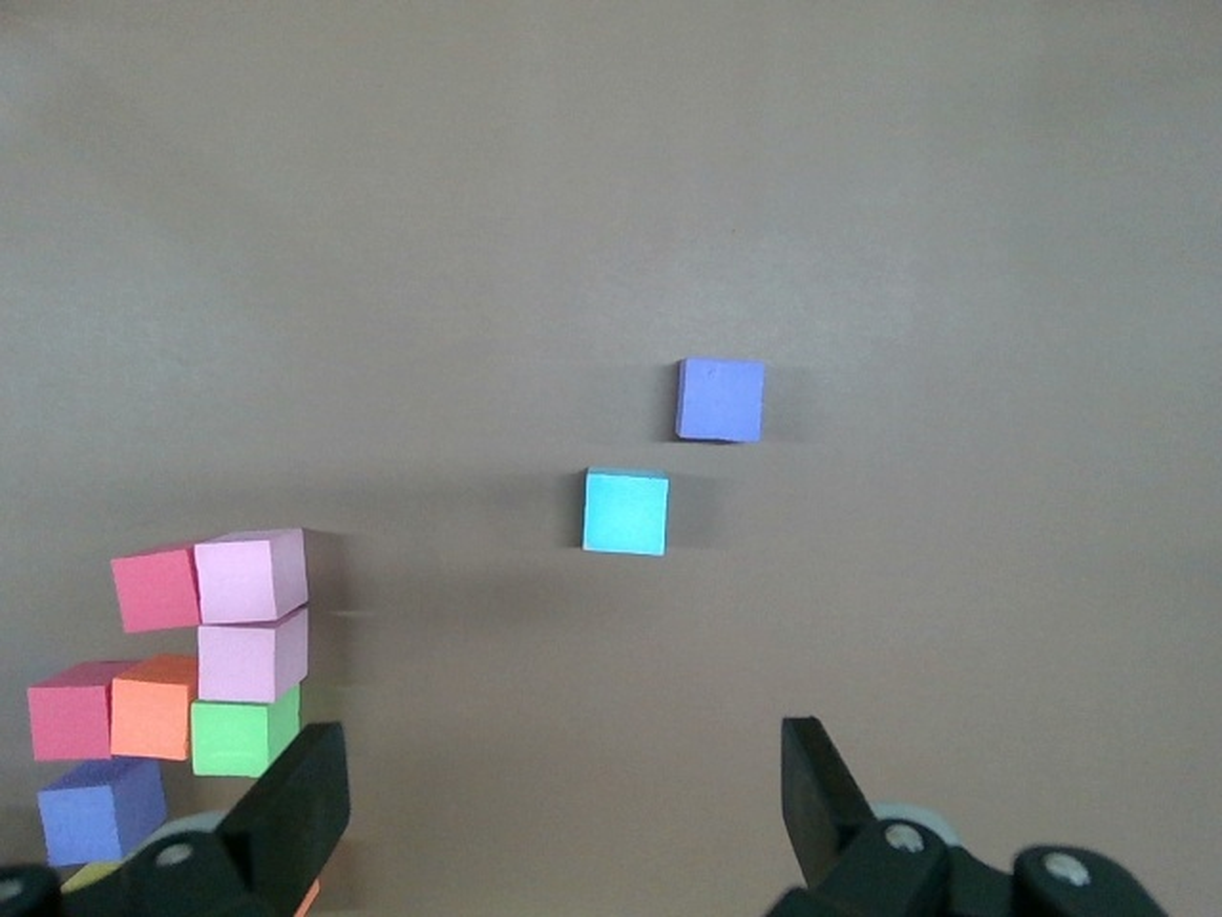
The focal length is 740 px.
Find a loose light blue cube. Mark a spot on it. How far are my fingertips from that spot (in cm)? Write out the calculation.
Where the fingertips would meet: pixel (566, 730), depth: about 16.4 cm
Loose light blue cube: pixel (629, 514), depth: about 55.6 cm
Ahead = object depth - fingertip depth = 55.6 - 16.4 = 39.2 cm
Right of the fingertips: about 2.2 cm
Down from the fingertips: about -2.0 cm
Total distance = sqrt(ahead^2 + right^2 + down^2) = sqrt(39.2^2 + 2.2^2 + (-2.0)^2) = 39.3 cm
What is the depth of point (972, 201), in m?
0.590
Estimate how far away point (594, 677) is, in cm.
62.8
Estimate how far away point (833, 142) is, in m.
0.588
